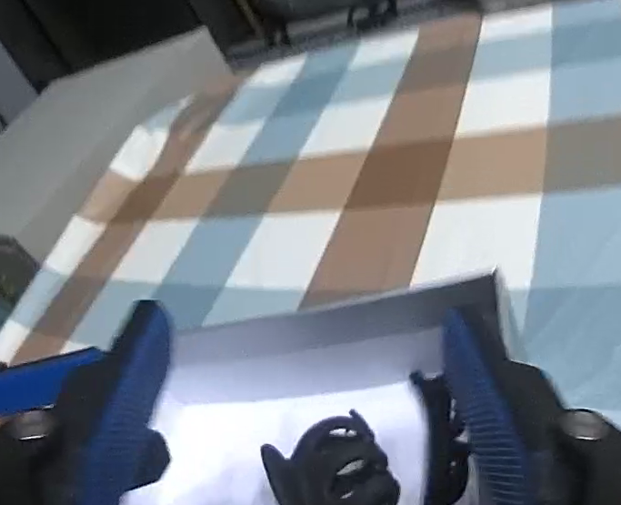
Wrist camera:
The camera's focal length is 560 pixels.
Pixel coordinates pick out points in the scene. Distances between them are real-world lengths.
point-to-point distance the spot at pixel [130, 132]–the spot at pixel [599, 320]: 49.7 cm
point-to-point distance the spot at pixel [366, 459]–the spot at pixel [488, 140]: 22.2 cm
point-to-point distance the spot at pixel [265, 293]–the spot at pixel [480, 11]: 138.9 cm
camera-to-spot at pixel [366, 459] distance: 20.2 cm
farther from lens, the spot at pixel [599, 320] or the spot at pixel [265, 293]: the spot at pixel [265, 293]
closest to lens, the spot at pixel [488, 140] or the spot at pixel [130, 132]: the spot at pixel [488, 140]
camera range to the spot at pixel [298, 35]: 192.1 cm
